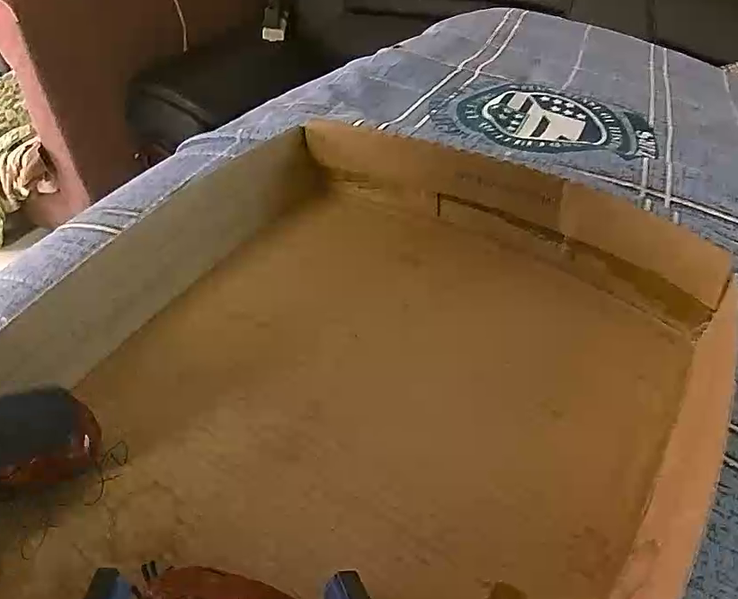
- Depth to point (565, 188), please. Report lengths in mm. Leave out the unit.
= 206
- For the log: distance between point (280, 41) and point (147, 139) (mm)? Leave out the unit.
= 457
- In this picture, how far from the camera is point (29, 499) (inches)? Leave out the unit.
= 5.7
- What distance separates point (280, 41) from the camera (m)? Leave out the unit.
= 1.422
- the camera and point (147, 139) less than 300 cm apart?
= Yes
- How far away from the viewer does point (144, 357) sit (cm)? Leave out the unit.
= 19.2
